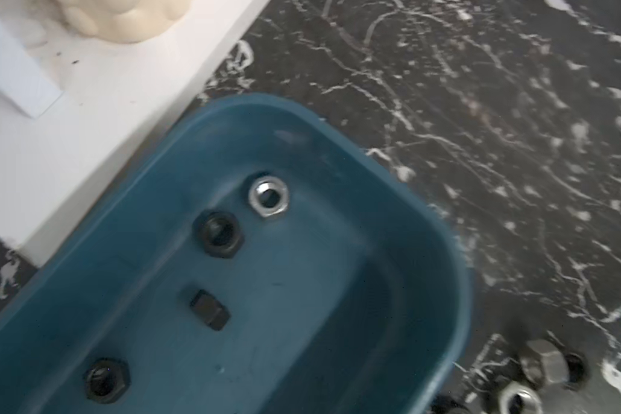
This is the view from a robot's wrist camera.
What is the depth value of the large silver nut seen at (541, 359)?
approximately 9.1 inches
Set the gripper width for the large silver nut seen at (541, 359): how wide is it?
approximately 1.0 inches
